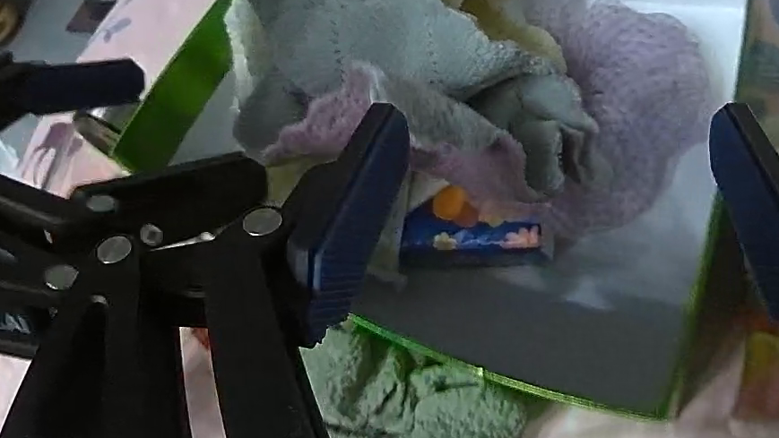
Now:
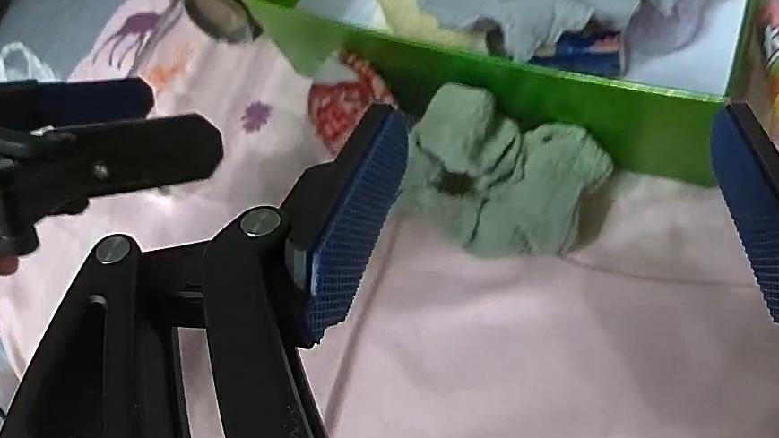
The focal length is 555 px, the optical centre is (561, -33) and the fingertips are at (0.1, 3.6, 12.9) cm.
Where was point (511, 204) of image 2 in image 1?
out of view
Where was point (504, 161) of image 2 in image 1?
[388, 407]
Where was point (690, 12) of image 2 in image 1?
[643, 174]
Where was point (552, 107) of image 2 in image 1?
[440, 353]
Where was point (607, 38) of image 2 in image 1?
[522, 231]
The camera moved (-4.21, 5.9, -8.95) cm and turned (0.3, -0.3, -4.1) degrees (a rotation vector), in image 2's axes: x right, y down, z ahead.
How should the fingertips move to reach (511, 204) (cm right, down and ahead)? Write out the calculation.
Same point in image 1: out of view, so can't triangulate
Depth by eye ≈ 20.8 cm
Right of the camera ≈ -2.0 cm
Down from the camera ≈ 9.6 cm
Offset = (right, down, depth) - fingertips = (-2.0, 9.6, 20.8) - (0.1, 3.6, 12.9) = (-2.1, 6.0, 7.9) cm
Between the fingers? no
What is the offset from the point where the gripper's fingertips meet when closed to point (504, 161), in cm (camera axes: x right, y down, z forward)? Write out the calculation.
Same point in image 1: (388, 407)
Lens distortion: too large to triangulate
Depth by eye ≈ 22.0 cm
Right of the camera ≈ -2.4 cm
Down from the camera ≈ 8.1 cm
Offset = (right, down, depth) - fingertips = (-2.4, 8.1, 22.0) - (0.1, 3.6, 12.9) = (-2.5, 4.5, 9.1) cm
Between the fingers? no
